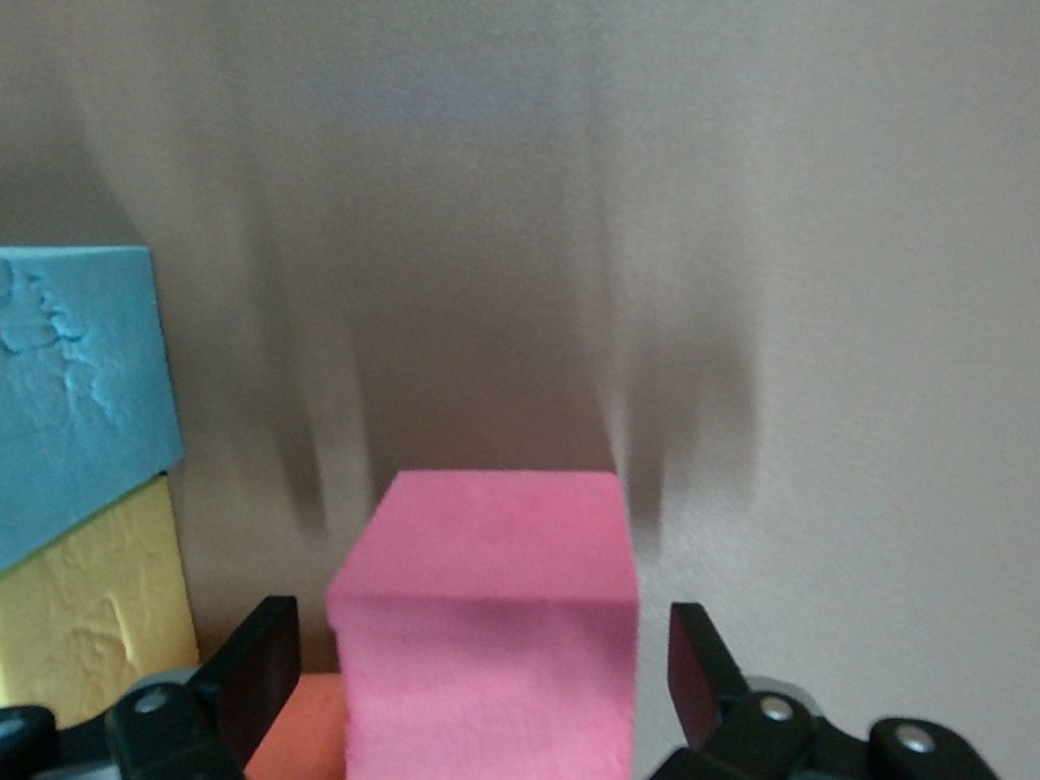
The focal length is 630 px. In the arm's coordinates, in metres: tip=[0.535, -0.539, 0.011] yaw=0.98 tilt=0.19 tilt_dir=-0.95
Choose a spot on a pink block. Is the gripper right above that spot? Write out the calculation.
Pink block: at (485, 597)
Spot straight below the gripper: (493, 595)
Error right in the picture ≈ 0.007 m
Error up in the picture ≈ 0.041 m
Picture right, in the arm's axes = (cos(yaw), sin(yaw)) = (cos(0.98), sin(0.98)) = (0.557, 0.830)
Picture up, in the arm's axes = (-sin(yaw), cos(yaw)) = (-0.830, 0.557)
Move = error right × picture right + error up × picture up = 0.007 × (0.557, 0.830) + 0.041 × (-0.830, 0.557) = (-0.030, 0.029) m
New position = tip + move = (0.535, -0.539) + (-0.030, 0.029) = (0.505, -0.510) m
Distance to move = √((-0.030)² + 0.029²) = 0.042 m
Lined up (within 0.02 m)? 0.042 ≥ 0.02, so no
